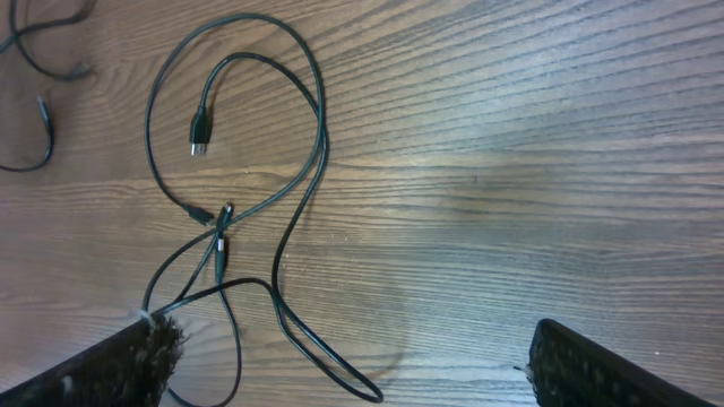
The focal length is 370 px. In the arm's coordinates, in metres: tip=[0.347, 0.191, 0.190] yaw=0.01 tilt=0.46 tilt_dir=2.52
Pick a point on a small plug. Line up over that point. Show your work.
Small plug: at (199, 137)
Spot straight below the gripper: (457, 208)
Error right in the image: about -0.242 m
Error up in the image: about 0.052 m
Image right, in the arm's axes = (cos(yaw), sin(yaw)) = (cos(0.01), sin(0.01)) = (1.000, 0.010)
Image up, in the arm's axes = (-sin(yaw), cos(yaw)) = (-0.010, 1.000)
Move = error right * image right + error up * image up = -0.242 * (1.000, 0.010) + 0.052 * (-0.010, 1.000) = (-0.243, 0.050) m
New position = tip + move = (0.347, 0.191) + (-0.243, 0.050) = (0.104, 0.241) m
Distance to move = sqrt((-0.243)^2 + 0.050^2) = 0.248 m
Lined up before the move (within 0.02 m)? 0.248 >= 0.02, so no
